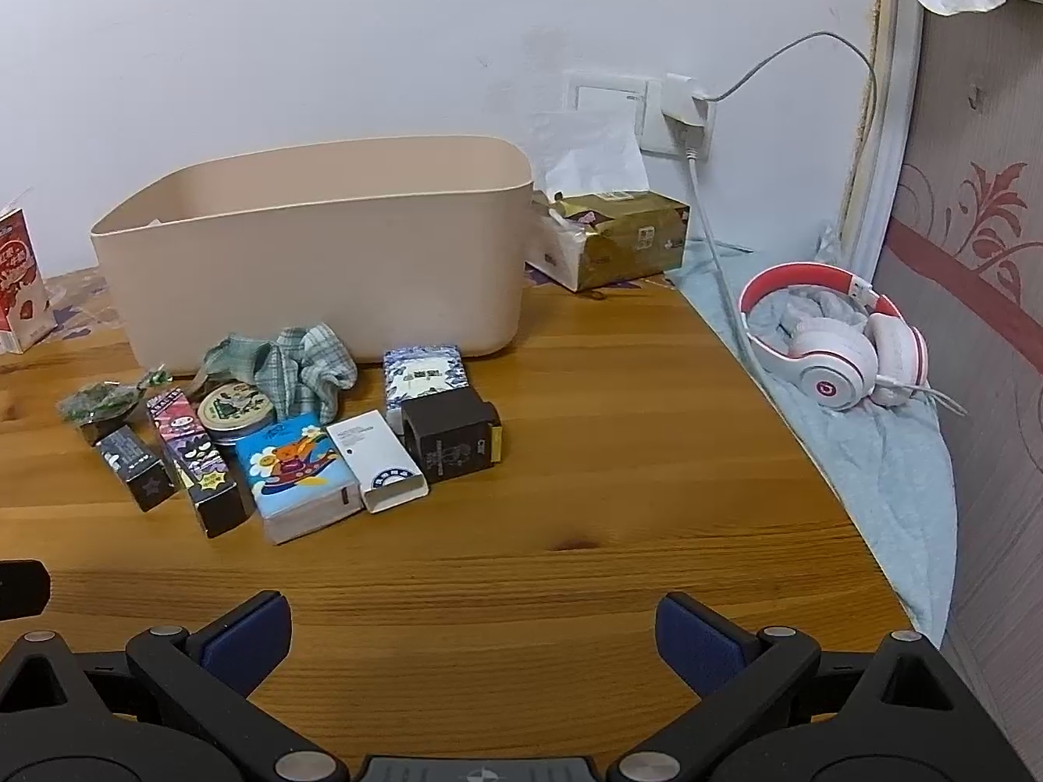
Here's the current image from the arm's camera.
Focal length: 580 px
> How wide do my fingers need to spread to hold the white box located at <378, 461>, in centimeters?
~2.9cm
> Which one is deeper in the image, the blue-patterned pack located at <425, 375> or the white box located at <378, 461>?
the blue-patterned pack
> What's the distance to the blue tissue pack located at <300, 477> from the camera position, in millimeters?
~265mm
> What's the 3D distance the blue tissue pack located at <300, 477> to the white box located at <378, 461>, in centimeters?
~4.0cm
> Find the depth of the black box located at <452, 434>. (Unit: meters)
~0.281m
